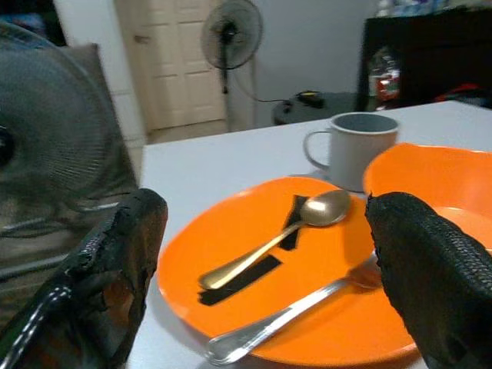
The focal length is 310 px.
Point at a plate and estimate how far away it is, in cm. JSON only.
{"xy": [347, 340], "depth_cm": 20.5}
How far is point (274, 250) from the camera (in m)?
0.300
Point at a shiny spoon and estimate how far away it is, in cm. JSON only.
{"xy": [325, 209], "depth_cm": 32.3}
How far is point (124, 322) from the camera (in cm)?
6.8
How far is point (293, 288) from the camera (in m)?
0.260
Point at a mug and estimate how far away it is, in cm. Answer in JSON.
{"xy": [361, 134], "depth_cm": 35.1}
